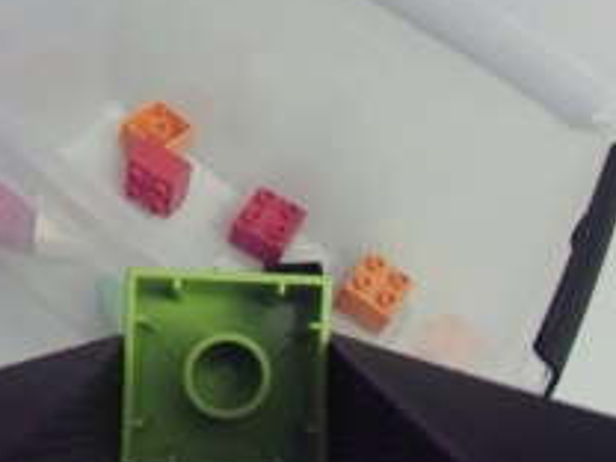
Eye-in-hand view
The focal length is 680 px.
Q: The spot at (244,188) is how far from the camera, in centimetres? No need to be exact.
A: 40 centimetres
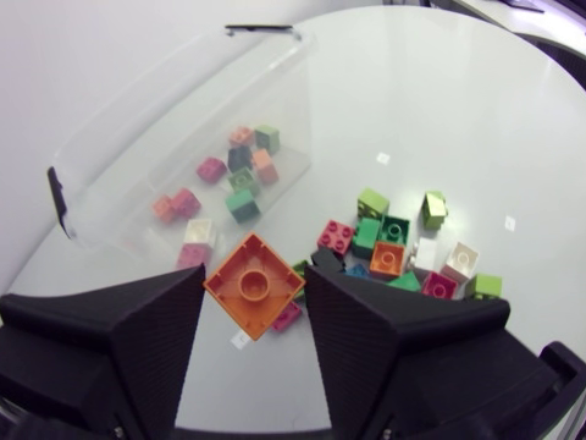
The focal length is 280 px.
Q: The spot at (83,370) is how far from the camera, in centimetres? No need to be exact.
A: 4 centimetres
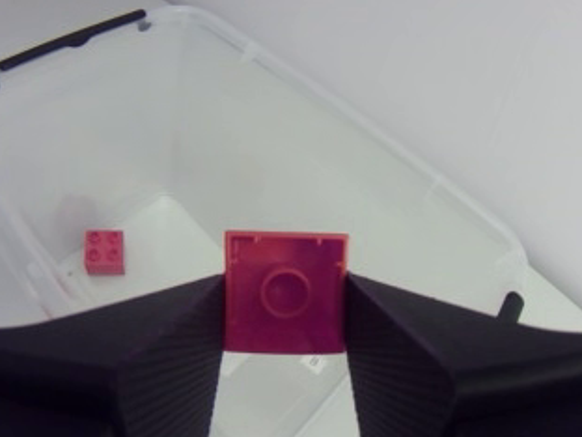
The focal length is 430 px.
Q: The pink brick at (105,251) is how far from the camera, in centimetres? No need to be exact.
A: 31 centimetres
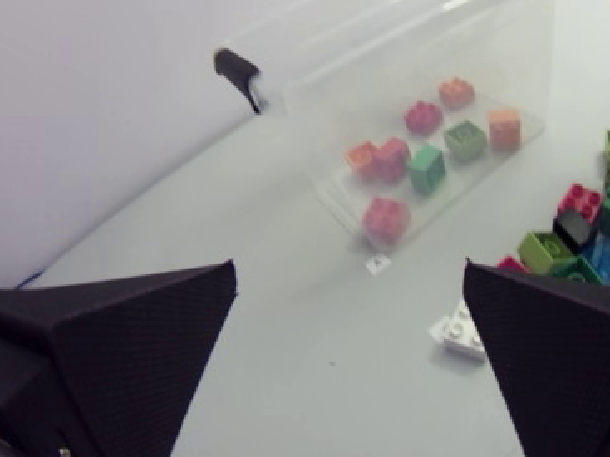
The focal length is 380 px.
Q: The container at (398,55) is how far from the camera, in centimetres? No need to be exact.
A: 18 centimetres
